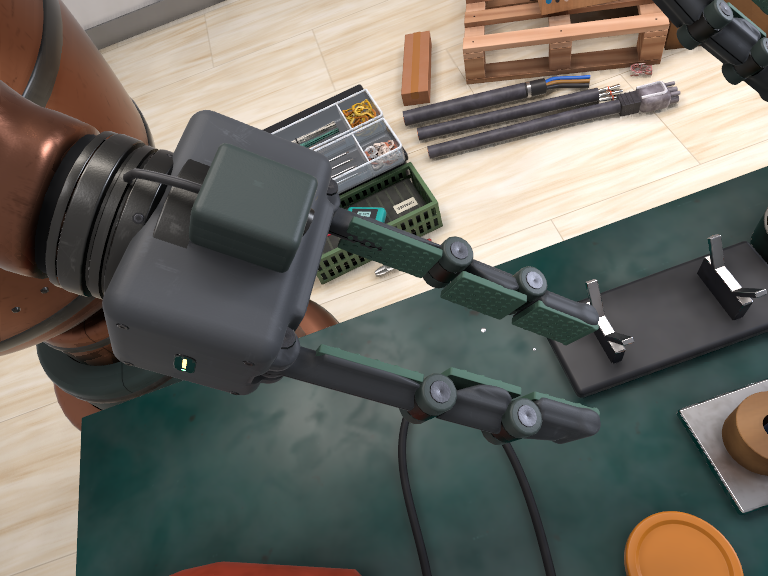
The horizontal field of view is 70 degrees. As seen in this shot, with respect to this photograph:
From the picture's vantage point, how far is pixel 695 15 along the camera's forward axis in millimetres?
322

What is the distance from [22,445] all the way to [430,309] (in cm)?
139.9

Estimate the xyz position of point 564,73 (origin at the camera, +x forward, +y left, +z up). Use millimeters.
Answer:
(1662, -545, 648)

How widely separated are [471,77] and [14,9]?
1472 millimetres

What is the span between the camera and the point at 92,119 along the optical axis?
1.638 ft

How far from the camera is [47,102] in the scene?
0.446 metres

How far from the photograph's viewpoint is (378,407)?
1.401 feet

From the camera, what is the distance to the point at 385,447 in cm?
40.9

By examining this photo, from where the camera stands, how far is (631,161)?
56.87 inches

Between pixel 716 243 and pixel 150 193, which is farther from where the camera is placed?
pixel 716 243

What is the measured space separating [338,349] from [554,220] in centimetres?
128.8

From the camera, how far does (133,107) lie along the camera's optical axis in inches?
24.10

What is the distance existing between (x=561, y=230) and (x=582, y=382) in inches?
41.70

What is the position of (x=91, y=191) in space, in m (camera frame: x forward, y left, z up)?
(0.184, 0.098, 0.032)

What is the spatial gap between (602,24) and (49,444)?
1.857m

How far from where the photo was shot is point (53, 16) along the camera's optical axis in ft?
1.537

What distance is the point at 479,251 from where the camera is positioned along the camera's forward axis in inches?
55.25

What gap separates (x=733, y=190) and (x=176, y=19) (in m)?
2.464

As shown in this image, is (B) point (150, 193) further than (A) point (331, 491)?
No

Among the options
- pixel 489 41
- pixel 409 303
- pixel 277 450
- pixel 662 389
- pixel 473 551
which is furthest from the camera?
pixel 489 41

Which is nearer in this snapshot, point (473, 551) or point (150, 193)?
point (150, 193)

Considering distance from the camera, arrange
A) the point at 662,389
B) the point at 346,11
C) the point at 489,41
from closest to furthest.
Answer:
the point at 662,389 < the point at 489,41 < the point at 346,11

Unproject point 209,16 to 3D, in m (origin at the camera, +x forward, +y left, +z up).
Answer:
(2.301, 0.730, 1.136)
